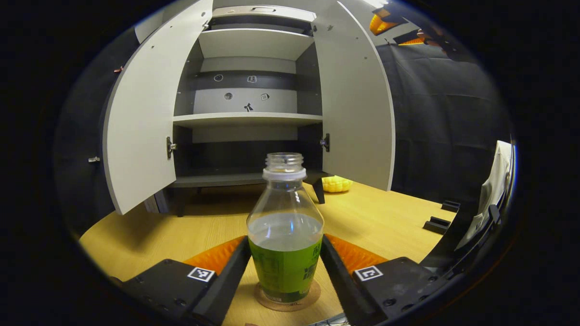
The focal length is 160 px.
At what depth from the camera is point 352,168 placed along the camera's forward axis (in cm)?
35.6

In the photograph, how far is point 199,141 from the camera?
1.857 feet

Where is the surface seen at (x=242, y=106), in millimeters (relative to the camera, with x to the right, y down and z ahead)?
(-213, -292, 637)

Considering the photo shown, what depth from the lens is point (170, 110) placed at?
0.289m

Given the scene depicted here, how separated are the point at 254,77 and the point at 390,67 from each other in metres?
1.363

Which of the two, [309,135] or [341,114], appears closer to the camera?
[341,114]

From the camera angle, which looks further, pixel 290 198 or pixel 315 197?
pixel 315 197

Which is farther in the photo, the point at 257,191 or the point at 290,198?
the point at 257,191

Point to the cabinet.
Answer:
[248, 119]

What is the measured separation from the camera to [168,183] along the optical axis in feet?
0.953

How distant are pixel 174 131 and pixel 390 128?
1.749 ft

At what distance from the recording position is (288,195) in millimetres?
107

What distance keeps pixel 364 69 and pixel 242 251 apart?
1.401ft

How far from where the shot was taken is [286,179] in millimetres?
104

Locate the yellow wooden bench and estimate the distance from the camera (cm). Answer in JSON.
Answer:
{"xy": [371, 220], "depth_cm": 36.8}

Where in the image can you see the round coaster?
(290,307)

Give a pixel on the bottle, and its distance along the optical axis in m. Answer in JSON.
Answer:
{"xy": [285, 230], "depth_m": 0.097}

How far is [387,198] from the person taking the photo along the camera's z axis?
0.512 m

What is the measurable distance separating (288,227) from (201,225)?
0.367m

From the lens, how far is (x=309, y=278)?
10.8cm

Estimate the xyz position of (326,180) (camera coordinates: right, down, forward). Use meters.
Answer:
(0.141, 0.074, 0.576)
